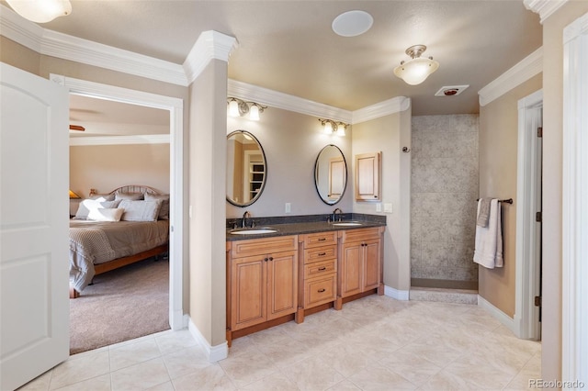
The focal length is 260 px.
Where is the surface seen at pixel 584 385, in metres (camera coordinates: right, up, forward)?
(1.40, -0.92, 1.26)

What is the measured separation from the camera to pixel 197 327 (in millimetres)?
2283

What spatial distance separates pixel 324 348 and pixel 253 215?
1.51 metres

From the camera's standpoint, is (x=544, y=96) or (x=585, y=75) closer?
(x=585, y=75)

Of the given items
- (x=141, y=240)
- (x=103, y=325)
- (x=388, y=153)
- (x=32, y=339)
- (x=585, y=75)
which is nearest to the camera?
(x=585, y=75)

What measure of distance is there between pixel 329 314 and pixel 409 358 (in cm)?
94

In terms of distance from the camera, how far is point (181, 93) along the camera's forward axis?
2.51 meters

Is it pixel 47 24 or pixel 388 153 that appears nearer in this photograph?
pixel 47 24

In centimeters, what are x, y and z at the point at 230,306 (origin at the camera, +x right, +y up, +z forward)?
(-54, -94, 222)

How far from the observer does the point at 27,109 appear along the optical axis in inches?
68.4

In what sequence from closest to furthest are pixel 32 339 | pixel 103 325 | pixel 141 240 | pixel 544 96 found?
pixel 544 96
pixel 32 339
pixel 103 325
pixel 141 240

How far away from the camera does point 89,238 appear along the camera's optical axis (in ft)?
11.3

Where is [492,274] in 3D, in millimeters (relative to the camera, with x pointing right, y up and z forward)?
(2133, -852, 2811)

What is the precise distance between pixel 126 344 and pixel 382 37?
3.23 meters

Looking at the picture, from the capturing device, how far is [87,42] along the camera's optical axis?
204 centimetres

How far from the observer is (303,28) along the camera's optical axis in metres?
1.88

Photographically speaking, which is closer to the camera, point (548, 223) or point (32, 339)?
point (548, 223)

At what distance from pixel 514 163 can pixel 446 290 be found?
1646 millimetres

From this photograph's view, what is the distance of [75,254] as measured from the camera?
3.29 m

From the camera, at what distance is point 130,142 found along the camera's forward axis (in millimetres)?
5852

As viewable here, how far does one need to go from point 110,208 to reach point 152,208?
77 cm

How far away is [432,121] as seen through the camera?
3.79 metres

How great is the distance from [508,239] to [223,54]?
3.12 meters
